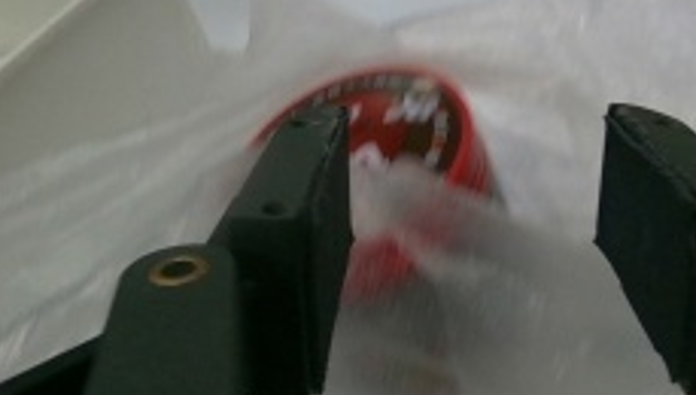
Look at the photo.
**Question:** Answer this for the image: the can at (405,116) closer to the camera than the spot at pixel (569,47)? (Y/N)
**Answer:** Y

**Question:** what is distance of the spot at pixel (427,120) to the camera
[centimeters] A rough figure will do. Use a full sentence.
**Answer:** The camera is separated from the spot at pixel (427,120) by 16 centimeters.

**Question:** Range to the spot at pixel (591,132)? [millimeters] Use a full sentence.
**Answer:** Relative to the camera, the spot at pixel (591,132) sits at a depth of 227 millimeters.

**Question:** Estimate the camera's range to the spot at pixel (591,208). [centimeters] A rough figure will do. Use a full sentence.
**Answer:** The z-distance from the camera to the spot at pixel (591,208) is 21 centimeters.

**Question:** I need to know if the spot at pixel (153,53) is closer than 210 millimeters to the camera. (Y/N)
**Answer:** N

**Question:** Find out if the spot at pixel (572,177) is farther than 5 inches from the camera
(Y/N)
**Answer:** Y

